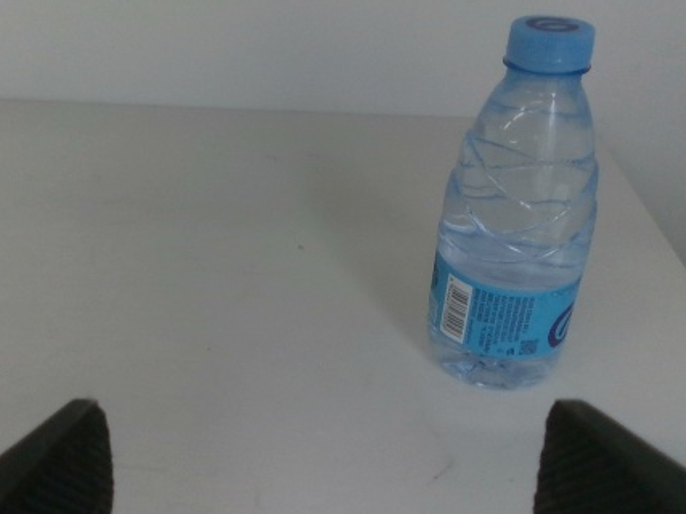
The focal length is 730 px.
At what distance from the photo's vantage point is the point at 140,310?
0.387 metres

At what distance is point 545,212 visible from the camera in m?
0.301

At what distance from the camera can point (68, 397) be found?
1.082 ft

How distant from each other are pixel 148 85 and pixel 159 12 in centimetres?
6.5

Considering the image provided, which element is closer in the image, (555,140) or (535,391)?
(555,140)

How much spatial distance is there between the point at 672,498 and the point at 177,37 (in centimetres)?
57.7

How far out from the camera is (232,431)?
31.9 centimetres

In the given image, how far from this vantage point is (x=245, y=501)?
28.8 centimetres

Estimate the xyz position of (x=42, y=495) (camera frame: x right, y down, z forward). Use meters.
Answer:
(-0.037, 0.029, 0.088)

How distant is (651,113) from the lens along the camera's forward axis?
632mm

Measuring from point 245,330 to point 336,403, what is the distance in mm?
70

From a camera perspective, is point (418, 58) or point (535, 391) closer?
point (535, 391)

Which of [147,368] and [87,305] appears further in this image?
[87,305]

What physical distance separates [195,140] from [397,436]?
334 millimetres

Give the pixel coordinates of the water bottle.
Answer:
(516, 206)

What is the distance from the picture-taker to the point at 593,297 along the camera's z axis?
42.4 centimetres

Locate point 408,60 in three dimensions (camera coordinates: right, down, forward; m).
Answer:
(0.054, -0.164, 0.609)

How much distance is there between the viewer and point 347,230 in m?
0.470
